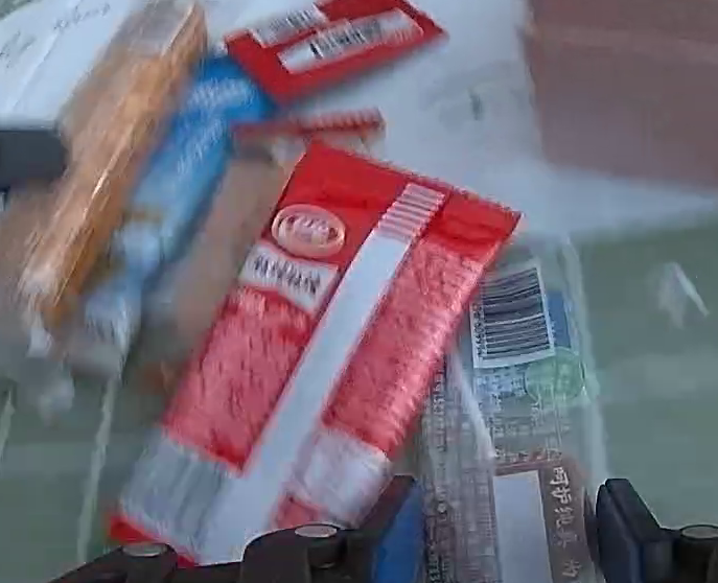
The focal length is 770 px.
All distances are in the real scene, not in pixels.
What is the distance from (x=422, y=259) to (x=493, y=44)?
0.151 m

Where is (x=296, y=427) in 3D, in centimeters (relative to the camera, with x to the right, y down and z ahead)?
(-1.3, 2.7, 15.3)

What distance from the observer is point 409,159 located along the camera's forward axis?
254mm

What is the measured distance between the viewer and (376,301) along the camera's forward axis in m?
0.159

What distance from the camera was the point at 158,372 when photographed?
0.237 m

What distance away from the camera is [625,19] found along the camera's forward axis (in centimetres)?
17.4

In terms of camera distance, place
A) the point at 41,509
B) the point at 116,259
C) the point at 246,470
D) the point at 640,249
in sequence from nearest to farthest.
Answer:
the point at 246,470
the point at 640,249
the point at 41,509
the point at 116,259

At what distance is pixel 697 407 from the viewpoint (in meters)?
0.170

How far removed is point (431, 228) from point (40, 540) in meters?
0.154

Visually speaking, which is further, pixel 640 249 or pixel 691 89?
pixel 640 249

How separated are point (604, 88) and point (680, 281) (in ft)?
0.182

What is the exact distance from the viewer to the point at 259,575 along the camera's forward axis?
0.277 feet

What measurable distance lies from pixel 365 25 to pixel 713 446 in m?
0.211

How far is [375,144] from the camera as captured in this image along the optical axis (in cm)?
26.4

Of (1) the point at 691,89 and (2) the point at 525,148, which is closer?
(1) the point at 691,89

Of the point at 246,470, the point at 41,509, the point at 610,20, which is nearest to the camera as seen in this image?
the point at 246,470

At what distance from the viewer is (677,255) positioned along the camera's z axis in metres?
0.197

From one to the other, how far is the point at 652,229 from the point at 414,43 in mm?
128

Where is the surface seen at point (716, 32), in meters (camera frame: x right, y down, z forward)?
(0.081, -0.062, 0.162)

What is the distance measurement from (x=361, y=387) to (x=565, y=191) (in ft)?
0.344

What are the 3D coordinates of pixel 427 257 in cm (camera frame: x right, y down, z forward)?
(1.4, -0.7, 16.0)

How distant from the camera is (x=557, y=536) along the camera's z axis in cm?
13.2

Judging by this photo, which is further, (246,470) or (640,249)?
(640,249)
